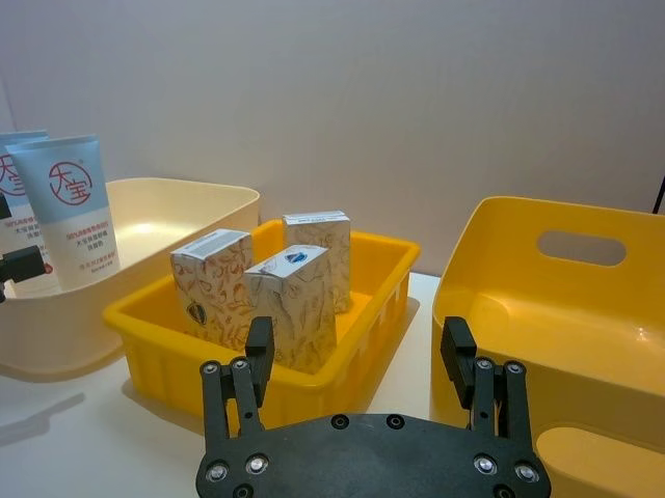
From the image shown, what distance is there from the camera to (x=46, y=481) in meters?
0.248

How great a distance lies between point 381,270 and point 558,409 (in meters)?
0.268

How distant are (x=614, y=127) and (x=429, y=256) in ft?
0.772

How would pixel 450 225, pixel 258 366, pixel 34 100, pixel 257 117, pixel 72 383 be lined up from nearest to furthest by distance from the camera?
pixel 258 366, pixel 72 383, pixel 450 225, pixel 257 117, pixel 34 100

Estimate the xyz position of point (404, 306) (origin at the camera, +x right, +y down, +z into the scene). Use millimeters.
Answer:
(72, 60, 421)

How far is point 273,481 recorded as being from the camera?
10.5 cm

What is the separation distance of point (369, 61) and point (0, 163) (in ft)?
1.245

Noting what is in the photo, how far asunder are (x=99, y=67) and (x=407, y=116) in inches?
19.00

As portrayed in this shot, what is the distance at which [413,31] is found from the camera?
1.416 ft

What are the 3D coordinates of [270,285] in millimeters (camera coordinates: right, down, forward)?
(-43, 25, 275)

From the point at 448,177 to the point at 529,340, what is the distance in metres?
0.198

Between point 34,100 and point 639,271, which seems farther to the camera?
point 34,100

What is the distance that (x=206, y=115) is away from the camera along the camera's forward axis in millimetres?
570

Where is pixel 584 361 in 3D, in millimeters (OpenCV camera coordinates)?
(228, 103, 368)

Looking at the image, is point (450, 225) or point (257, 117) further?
point (257, 117)

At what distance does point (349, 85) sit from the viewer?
0.477 metres

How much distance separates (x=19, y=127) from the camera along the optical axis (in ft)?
2.442

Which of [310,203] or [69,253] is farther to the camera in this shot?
[310,203]

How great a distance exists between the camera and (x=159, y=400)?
307 millimetres

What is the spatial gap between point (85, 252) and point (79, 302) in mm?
88

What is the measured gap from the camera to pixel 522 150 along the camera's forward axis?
433 mm

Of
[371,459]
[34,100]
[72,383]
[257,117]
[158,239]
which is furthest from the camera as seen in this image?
[34,100]

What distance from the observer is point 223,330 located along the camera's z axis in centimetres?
32.8
